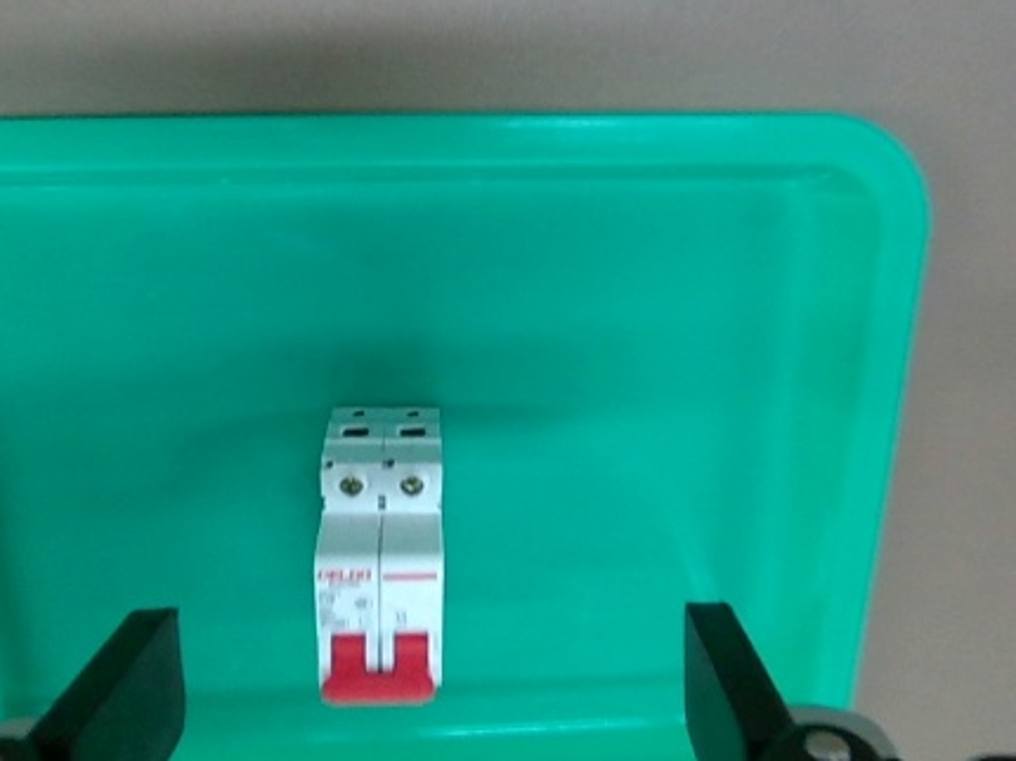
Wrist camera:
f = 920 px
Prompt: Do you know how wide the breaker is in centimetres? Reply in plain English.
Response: About 3 centimetres, judging by the image.

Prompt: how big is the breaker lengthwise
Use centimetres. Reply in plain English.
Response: It's about 9 centimetres long.

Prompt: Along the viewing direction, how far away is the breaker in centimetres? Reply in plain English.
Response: The depth is 25 centimetres.

